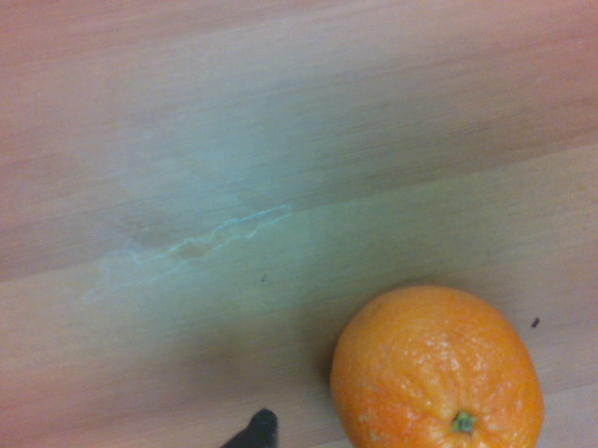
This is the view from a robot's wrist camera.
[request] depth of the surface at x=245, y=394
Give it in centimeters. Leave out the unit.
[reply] 17.0
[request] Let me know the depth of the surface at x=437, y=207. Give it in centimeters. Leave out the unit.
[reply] 16.7
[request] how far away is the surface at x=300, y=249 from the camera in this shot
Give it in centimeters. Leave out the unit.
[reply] 16.6
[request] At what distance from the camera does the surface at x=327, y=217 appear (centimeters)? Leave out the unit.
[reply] 16.5
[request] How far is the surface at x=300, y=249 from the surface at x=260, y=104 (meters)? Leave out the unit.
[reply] 0.044
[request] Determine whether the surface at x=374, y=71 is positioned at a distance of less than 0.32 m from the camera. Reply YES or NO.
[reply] YES
